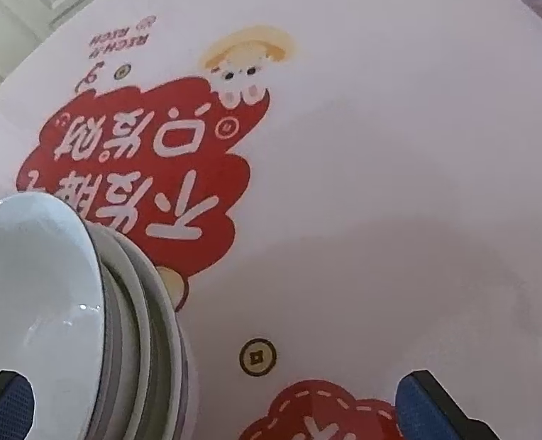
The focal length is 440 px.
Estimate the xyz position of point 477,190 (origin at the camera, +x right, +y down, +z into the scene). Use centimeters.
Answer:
(9.5, -1.5, 18.4)

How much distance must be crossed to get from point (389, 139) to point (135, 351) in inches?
6.19

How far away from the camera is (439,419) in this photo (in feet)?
0.28

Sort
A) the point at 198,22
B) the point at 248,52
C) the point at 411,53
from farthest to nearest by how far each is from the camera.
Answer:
the point at 198,22, the point at 248,52, the point at 411,53

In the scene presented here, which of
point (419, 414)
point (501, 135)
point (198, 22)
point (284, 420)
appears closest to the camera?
point (419, 414)

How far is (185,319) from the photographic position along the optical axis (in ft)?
0.67

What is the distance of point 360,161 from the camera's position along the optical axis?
0.697 feet

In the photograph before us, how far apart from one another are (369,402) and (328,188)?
102 mm

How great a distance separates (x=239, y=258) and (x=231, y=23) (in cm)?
19.3

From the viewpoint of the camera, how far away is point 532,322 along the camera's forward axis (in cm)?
15.0

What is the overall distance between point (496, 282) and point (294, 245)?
0.09 m

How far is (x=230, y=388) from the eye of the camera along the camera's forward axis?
0.18 metres

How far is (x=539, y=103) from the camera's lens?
19.1cm

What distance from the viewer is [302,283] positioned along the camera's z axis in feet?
0.64

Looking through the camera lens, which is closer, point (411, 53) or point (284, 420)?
point (284, 420)

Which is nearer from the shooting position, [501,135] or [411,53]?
[501,135]

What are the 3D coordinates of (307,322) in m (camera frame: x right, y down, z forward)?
(0.016, 0.044, 0.184)

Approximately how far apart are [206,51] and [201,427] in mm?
249

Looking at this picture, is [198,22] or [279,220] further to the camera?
[198,22]

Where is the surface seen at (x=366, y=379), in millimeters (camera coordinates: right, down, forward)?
(40, 63, 164)

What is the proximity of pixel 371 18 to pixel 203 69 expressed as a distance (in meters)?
0.12

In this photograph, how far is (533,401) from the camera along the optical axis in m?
0.14

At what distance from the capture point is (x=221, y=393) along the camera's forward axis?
0.18 m
